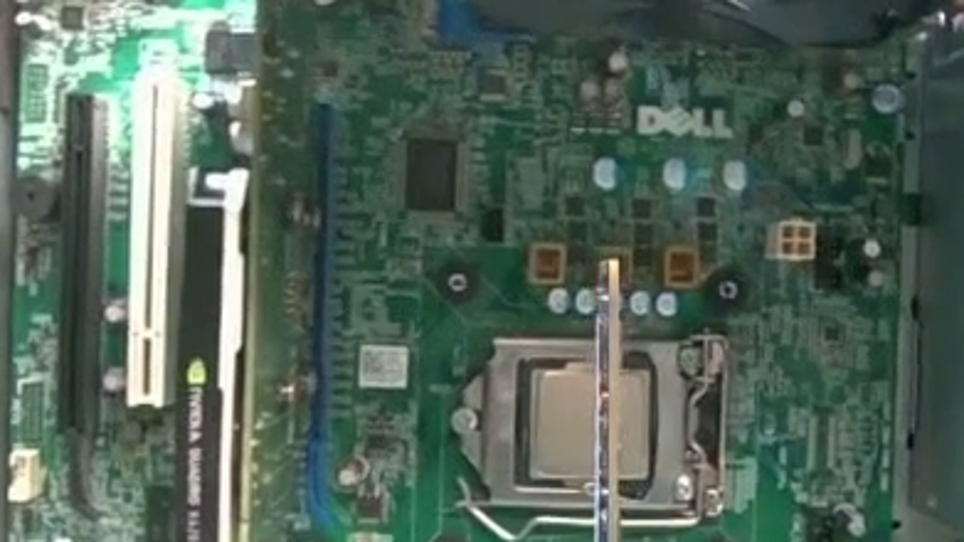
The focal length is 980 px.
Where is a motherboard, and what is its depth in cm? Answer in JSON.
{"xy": [321, 218], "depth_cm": 25.4}
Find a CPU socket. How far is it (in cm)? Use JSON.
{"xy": [526, 420], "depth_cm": 26.7}
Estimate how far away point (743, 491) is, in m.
0.275
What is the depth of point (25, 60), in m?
0.261
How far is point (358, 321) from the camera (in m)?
0.268
